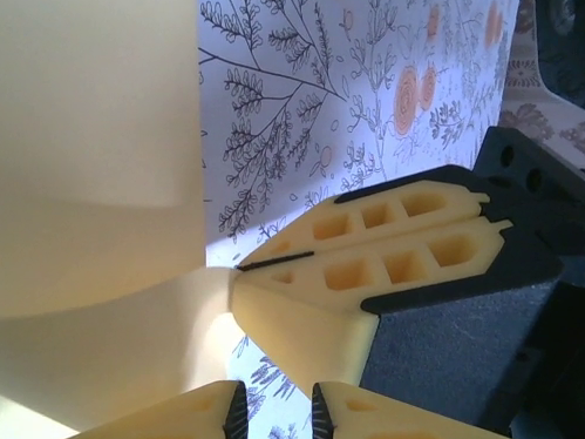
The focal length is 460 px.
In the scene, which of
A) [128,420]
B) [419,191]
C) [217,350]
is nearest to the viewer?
[128,420]

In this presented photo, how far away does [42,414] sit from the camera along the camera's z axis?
0.323 ft

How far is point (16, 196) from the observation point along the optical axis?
85mm

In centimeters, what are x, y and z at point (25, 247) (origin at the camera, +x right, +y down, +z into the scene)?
(-5.3, 0.6, 8.8)

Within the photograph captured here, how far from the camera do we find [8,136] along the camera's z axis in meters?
0.082

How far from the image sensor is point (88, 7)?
3.59 inches

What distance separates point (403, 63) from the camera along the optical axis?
0.252 m

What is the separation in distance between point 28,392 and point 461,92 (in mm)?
366

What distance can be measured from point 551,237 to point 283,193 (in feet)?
0.307

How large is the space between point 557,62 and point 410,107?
165 mm

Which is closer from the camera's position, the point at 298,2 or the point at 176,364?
the point at 176,364

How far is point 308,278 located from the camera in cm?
10.5

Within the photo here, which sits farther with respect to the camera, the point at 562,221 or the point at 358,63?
the point at 358,63

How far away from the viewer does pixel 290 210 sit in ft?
0.578

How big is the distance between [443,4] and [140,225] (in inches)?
10.24

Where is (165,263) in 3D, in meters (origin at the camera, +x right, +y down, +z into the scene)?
(-0.035, 0.012, 0.123)

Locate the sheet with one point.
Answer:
[45, 128]

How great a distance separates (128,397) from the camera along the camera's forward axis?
0.391ft
